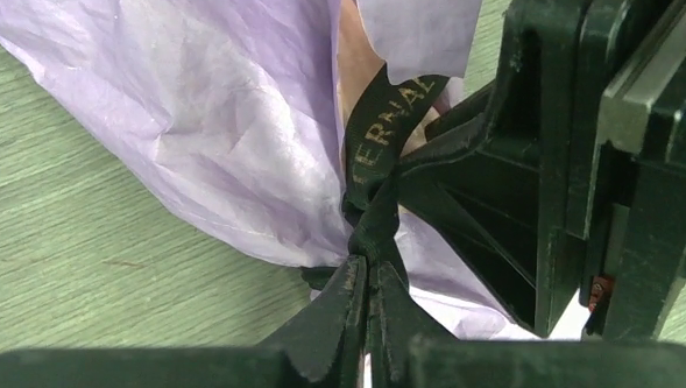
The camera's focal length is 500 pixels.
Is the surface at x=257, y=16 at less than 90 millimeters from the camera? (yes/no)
No.
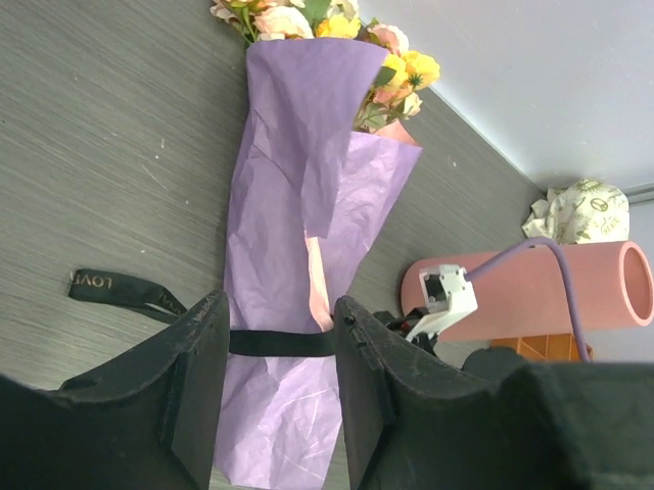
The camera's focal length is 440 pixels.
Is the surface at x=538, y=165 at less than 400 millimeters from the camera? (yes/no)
No.
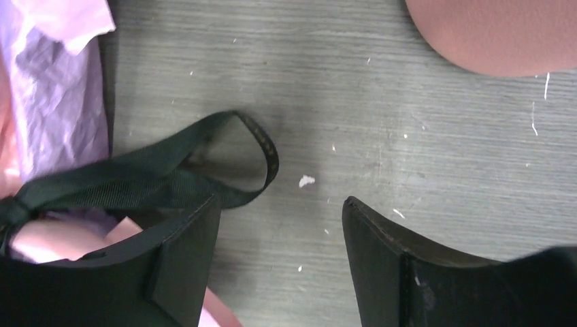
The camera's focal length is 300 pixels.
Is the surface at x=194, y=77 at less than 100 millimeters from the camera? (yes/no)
No.
